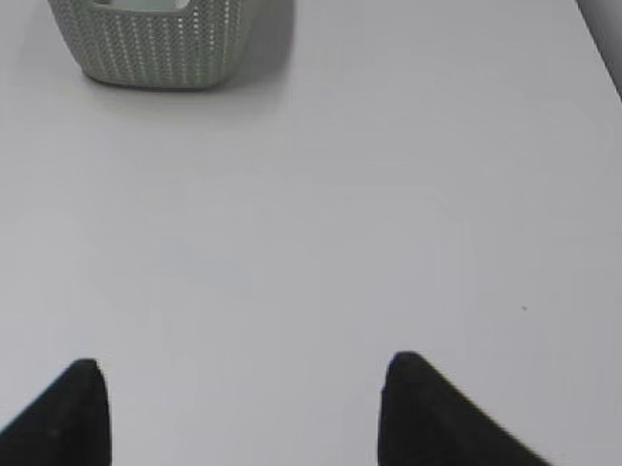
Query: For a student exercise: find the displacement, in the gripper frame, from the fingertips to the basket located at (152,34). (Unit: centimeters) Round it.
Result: left: 6cm; up: 2cm; forward: 39cm
